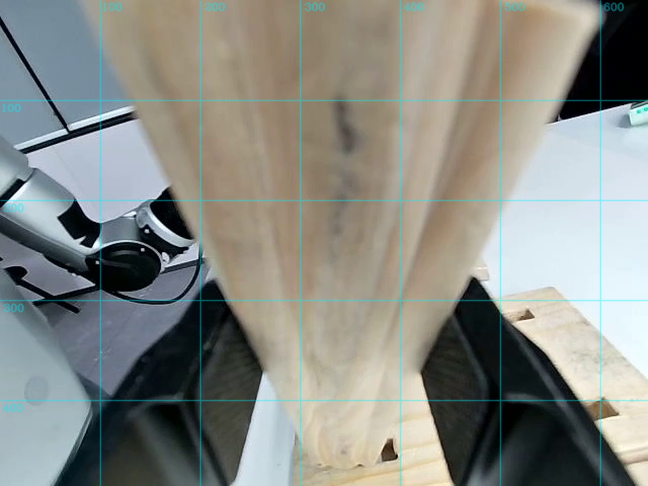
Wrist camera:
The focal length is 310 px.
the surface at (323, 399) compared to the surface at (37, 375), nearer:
The surface at (323, 399)
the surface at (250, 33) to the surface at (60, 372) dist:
35.4 cm
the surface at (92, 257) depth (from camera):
35.8 cm
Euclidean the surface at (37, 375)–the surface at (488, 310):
34.1 cm
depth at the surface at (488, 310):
6.2 cm
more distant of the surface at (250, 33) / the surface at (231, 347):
The surface at (231, 347)
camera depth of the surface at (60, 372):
27.5 cm
